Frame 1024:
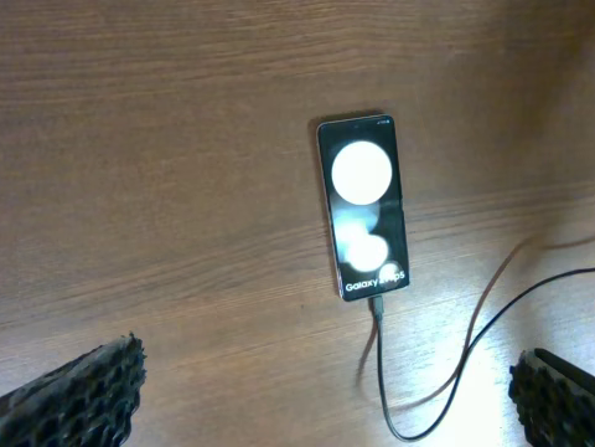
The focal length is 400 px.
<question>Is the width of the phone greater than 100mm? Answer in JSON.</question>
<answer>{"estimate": false}</answer>
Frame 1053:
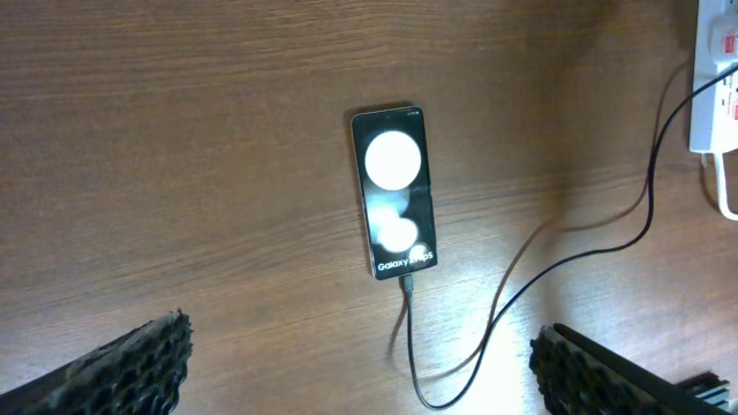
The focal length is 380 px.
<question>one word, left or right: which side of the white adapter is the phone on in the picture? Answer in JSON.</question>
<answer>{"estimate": "left"}</answer>
